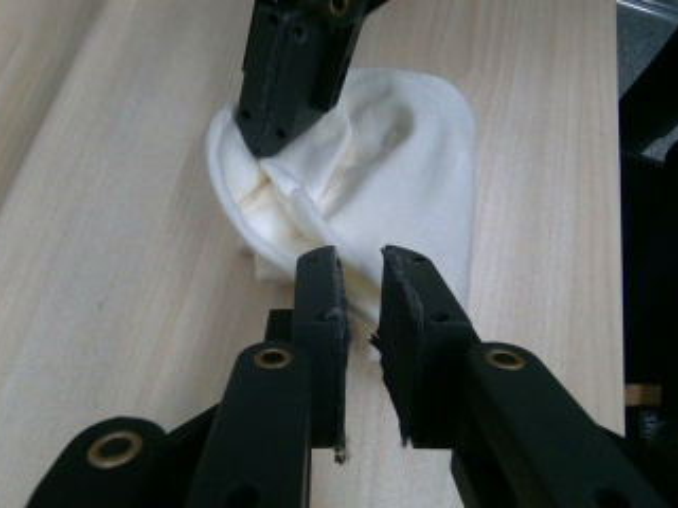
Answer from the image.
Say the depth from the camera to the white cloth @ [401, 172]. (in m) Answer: 0.120 m
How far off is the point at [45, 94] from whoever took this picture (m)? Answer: 0.151 m
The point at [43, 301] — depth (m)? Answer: 0.132 m
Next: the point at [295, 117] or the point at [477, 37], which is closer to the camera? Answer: the point at [295, 117]
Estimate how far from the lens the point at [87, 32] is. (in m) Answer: 0.161 m
